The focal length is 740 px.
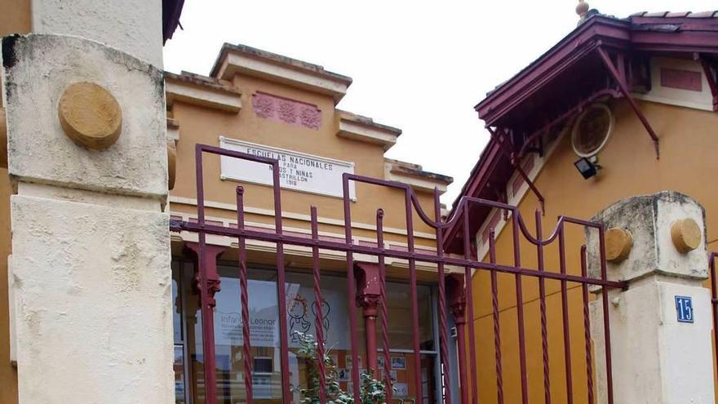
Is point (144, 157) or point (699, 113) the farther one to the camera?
point (699, 113)

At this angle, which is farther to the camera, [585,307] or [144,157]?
[585,307]

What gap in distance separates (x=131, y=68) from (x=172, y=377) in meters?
1.00

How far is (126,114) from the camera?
93.4 inches

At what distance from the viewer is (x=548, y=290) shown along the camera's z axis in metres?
8.48

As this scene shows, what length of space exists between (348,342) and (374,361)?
4.11 metres

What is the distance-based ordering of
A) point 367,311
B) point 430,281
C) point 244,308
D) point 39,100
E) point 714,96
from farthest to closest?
point 430,281, point 367,311, point 714,96, point 244,308, point 39,100

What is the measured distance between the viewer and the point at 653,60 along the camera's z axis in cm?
745

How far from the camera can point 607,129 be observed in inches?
315

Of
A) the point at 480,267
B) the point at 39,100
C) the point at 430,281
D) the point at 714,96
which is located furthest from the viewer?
the point at 430,281

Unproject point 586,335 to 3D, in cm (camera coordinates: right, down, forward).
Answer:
(116, 68, 378)

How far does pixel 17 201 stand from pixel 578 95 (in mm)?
6889

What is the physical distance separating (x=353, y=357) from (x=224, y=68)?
6116 mm

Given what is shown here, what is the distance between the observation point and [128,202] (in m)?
2.37

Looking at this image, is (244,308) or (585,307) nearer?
(244,308)

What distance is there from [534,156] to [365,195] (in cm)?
212

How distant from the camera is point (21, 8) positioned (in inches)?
157

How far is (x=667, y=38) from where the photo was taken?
22.9 feet

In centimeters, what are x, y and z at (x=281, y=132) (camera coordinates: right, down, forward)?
(-91, -81, 869)

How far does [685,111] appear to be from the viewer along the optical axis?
7133 millimetres

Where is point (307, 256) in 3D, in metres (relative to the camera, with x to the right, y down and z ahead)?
(-0.61, 0.64, 8.71)

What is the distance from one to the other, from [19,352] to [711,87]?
254 inches

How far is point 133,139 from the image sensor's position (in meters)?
2.38
